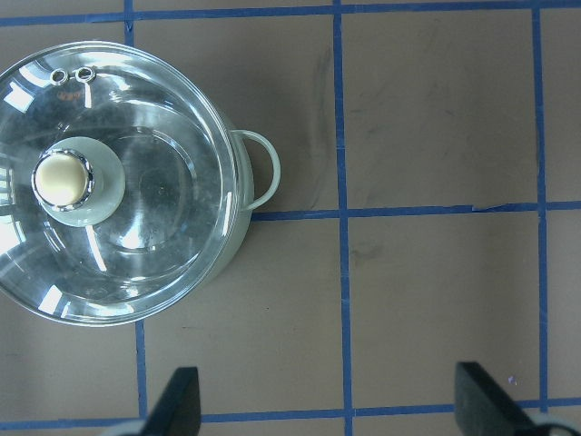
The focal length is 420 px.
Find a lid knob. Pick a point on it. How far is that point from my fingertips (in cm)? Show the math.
Where the fingertips would meet: pixel (324, 373), depth ≈ 16.0 cm
Lid knob: pixel (61, 176), depth ≈ 29.8 cm
Forward = object depth − fingertip depth = 29.8 − 16.0 = 13.8 cm
Right of the fingertips ≈ -17.8 cm
Down from the fingertips ≈ -8.7 cm
Distance = √(forward² + right² + down²) = √(13.8² + (-17.8)² + (-8.7)²) = 24.1 cm
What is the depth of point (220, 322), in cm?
49.5
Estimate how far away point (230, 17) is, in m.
0.485
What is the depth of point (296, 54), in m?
0.488
